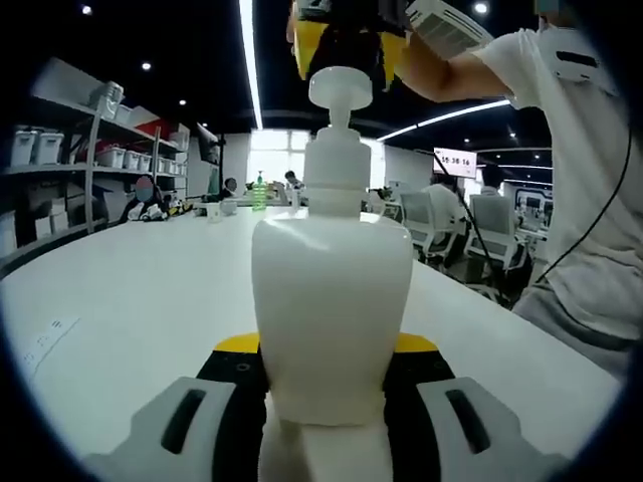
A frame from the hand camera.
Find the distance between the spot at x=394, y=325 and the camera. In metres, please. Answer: It's about 0.074 metres away.
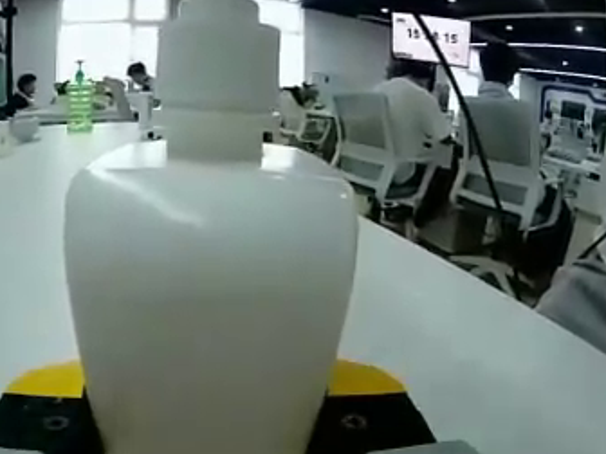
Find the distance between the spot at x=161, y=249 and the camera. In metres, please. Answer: It's about 0.063 metres away.
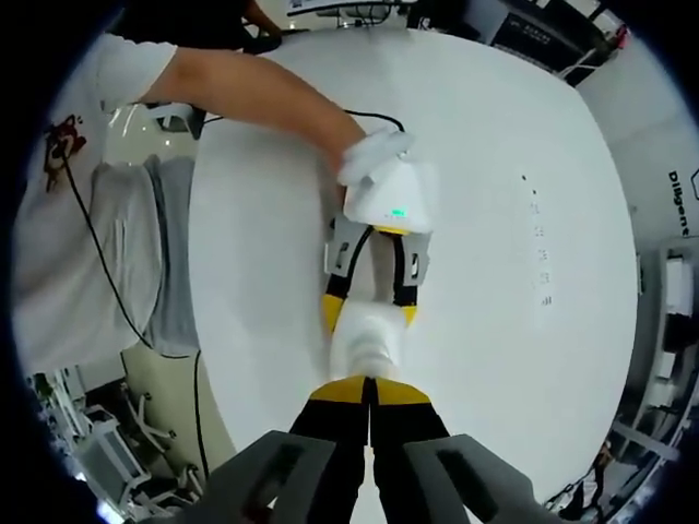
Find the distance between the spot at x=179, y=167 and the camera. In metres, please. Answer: It's about 0.309 metres away.
